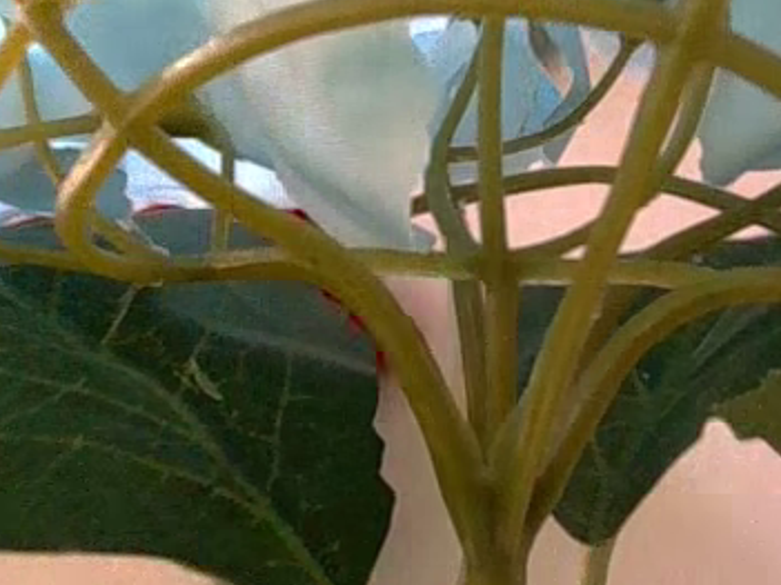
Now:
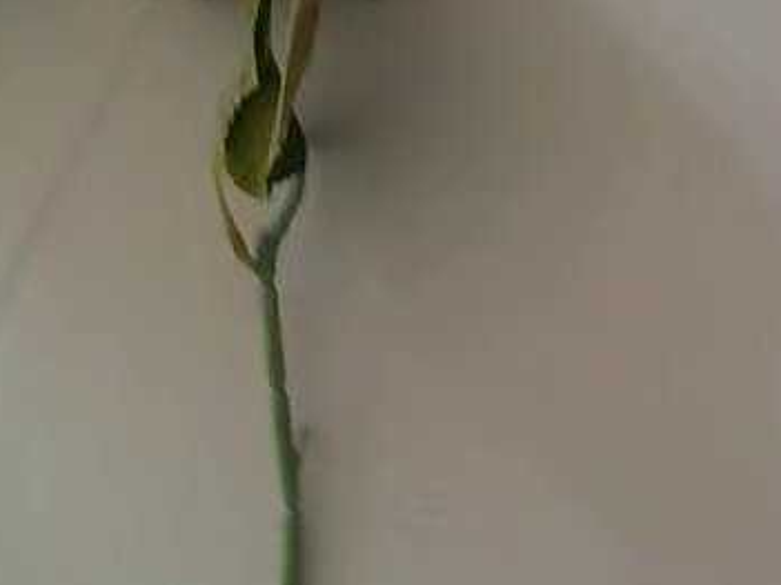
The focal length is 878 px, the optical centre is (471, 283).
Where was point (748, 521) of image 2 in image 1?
out of view
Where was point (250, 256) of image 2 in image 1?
out of view
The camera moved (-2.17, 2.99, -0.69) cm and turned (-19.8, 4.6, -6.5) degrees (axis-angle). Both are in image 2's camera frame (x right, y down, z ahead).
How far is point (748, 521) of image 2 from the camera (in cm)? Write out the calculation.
In image 1: out of view, so can't triangulate
Depth by eye ≈ 23.7 cm
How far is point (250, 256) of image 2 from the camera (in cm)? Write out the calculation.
In image 1: out of view, so can't triangulate
Depth by eye ≈ 24.5 cm
